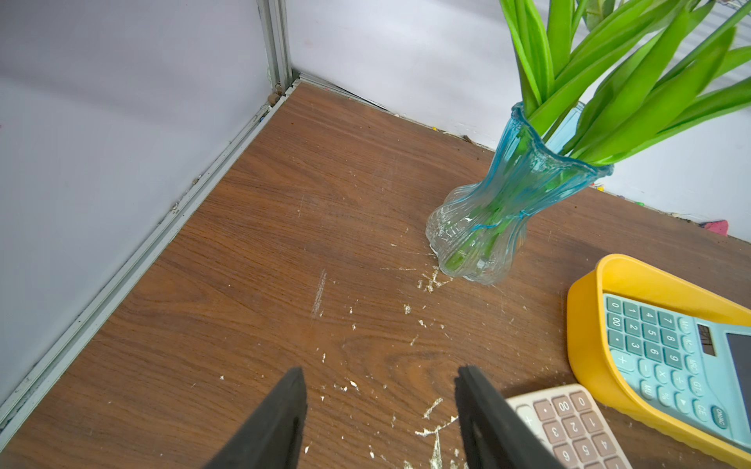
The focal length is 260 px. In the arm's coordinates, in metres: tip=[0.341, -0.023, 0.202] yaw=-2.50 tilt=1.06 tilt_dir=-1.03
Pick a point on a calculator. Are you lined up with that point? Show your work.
Calculator: pixel (559, 412)
Spot straight below the gripper: (341, 402)
Error right in the image ≈ 0.219 m
Error up in the image ≈ -0.008 m
Image right, in the arm's axes = (cos(yaw), sin(yaw)) = (cos(-2.50), sin(-2.50)) = (-0.801, -0.598)
Image up, in the arm's axes = (-sin(yaw), cos(yaw)) = (0.598, -0.801)
Move = error right × image right + error up × image up = 0.219 × (-0.801, -0.598) + (-0.008) × (0.598, -0.801) = (-0.180, -0.125) m
New position = tip + move = (0.341, -0.023) + (-0.180, -0.125) = (0.161, -0.148) m
Distance to move = √((-0.180)² + (-0.125)²) = 0.219 m
Lined up (within 0.02 m)? 0.219 ≥ 0.02, so no
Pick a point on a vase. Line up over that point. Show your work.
Vase: pixel (475, 231)
Spot straight below the gripper: (341, 402)
Error right in the image ≈ 0.125 m
Error up in the image ≈ 0.142 m
Image right, in the arm's axes = (cos(yaw), sin(yaw)) = (cos(-2.50), sin(-2.50)) = (-0.801, -0.598)
Image up, in the arm's axes = (-sin(yaw), cos(yaw)) = (0.598, -0.801)
Move = error right × image right + error up × image up = 0.125 × (-0.801, -0.598) + 0.142 × (0.598, -0.801) = (-0.015, -0.188) m
New position = tip + move = (0.341, -0.023) + (-0.015, -0.188) = (0.326, -0.211) m
Distance to move = √((-0.015)² + (-0.188)²) = 0.189 m
Lined up to begin with (within 0.02 m)? 0.189 ≥ 0.02, so no
